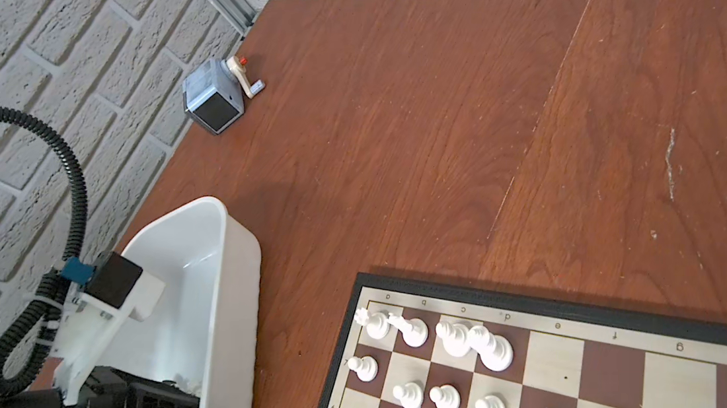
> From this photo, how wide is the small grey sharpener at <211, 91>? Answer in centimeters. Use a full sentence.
The small grey sharpener at <211, 91> has a width of 7.5 cm.
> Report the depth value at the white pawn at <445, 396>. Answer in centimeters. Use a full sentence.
Relative to the camera, the white pawn at <445, 396> sits at a depth of 27.6 cm.
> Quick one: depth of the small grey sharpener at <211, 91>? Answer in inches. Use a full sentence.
The small grey sharpener at <211, 91> appears at a camera distance of 22.5 in.
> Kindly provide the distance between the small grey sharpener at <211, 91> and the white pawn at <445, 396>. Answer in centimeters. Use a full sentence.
As the crow flies, the small grey sharpener at <211, 91> to the white pawn at <445, 396> is 46.5 cm.
